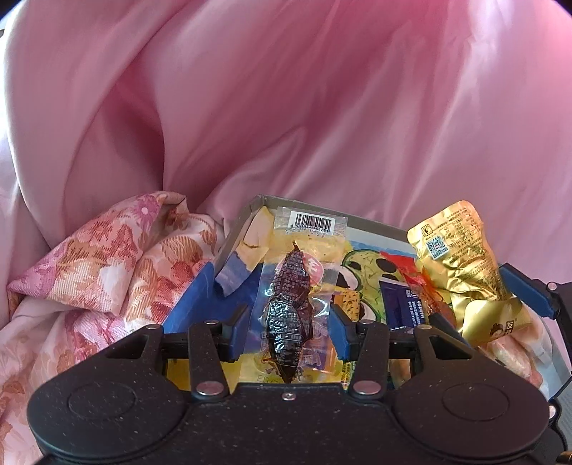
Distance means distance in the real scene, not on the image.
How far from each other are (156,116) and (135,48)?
0.226 ft

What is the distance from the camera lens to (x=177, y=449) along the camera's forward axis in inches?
1.53

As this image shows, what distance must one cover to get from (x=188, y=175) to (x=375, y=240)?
216 millimetres

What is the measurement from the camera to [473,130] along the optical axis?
0.20m

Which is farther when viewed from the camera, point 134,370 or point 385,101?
point 385,101

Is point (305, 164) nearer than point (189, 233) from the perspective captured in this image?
No

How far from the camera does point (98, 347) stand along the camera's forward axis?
0.507 feet

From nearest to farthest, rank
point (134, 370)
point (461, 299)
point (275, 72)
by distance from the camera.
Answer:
point (134, 370), point (461, 299), point (275, 72)

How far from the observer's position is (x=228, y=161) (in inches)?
11.24

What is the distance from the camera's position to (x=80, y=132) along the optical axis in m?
0.14

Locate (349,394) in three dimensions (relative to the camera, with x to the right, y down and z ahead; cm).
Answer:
(1.5, 3.8, 6.0)

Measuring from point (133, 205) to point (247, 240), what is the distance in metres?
0.11

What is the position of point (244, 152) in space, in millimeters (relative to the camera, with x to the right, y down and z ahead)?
(-51, -109, 294)

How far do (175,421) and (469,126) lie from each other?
305mm

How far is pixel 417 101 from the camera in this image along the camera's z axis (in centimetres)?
26.6

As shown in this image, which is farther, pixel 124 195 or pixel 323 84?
pixel 323 84

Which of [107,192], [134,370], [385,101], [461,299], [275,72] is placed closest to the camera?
[134,370]

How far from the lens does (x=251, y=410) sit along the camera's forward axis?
0.177ft

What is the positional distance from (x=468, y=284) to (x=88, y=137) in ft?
0.97

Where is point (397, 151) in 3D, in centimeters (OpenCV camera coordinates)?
(13.0, -11.2, 28.6)

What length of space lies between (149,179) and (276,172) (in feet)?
0.47

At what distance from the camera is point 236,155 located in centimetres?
28.9

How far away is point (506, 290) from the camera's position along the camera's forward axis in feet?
0.45
